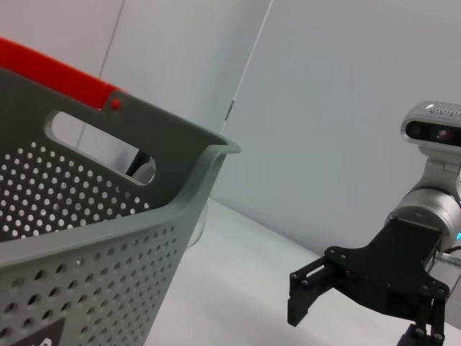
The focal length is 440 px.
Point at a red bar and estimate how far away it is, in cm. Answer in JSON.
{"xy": [50, 72], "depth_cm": 36.9}
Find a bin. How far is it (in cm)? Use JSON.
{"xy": [87, 238], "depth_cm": 16.5}
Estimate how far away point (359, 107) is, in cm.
79.2
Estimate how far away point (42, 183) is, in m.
0.376
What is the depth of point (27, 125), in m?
0.377
